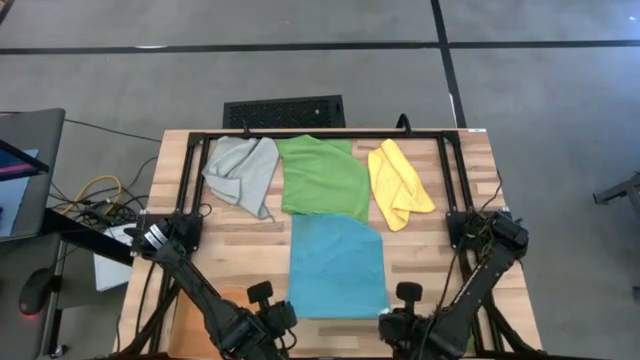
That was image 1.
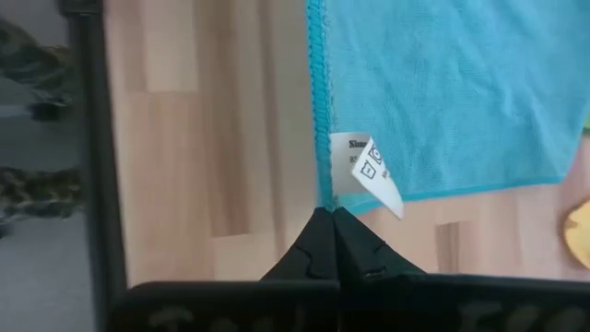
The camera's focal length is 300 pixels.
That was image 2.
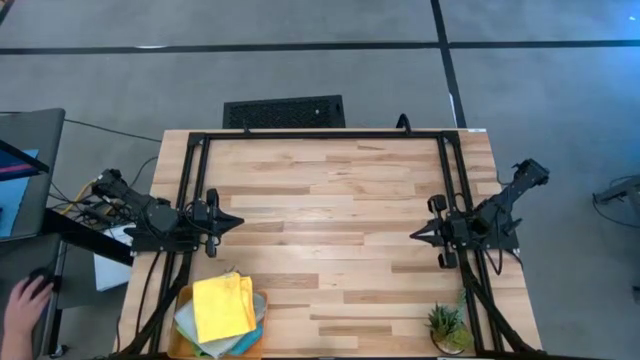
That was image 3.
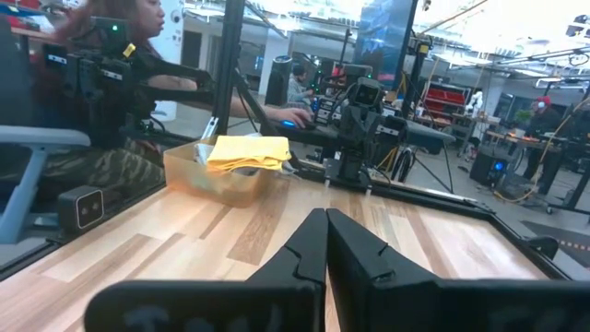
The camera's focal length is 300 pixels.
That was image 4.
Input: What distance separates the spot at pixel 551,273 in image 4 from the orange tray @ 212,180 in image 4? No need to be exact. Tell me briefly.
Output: Roughly 632mm.
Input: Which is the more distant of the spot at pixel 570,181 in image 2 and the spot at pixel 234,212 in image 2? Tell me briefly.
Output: The spot at pixel 570,181 in image 2 is further away.
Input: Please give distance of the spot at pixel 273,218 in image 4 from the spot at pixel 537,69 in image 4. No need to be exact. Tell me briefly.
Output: Roughly 5175mm in a straight line.
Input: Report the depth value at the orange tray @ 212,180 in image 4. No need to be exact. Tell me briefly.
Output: That's 546mm.
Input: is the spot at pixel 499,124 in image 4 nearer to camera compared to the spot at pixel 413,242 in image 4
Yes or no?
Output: no
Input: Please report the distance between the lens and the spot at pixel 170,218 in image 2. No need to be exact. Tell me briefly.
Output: Close to 197mm.
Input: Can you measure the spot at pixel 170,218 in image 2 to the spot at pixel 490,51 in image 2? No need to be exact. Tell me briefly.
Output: roughly 271mm
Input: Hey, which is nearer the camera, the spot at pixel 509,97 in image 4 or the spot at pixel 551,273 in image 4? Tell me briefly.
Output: The spot at pixel 551,273 in image 4 is closer.
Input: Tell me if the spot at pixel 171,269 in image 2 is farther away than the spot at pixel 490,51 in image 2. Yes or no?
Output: no
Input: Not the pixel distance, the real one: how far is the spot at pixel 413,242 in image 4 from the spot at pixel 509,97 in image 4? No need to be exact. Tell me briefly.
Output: Around 4879mm, point to point.
